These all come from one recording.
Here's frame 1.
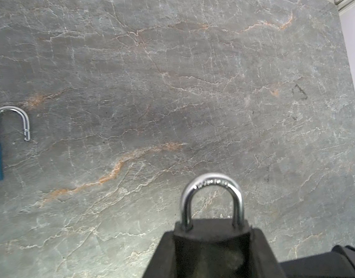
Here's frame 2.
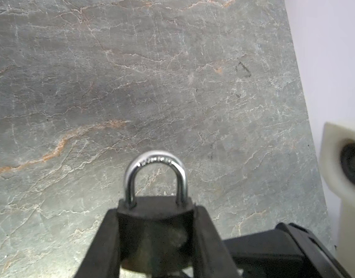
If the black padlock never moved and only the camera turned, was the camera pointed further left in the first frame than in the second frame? yes
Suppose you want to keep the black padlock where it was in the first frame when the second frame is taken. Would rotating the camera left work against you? no
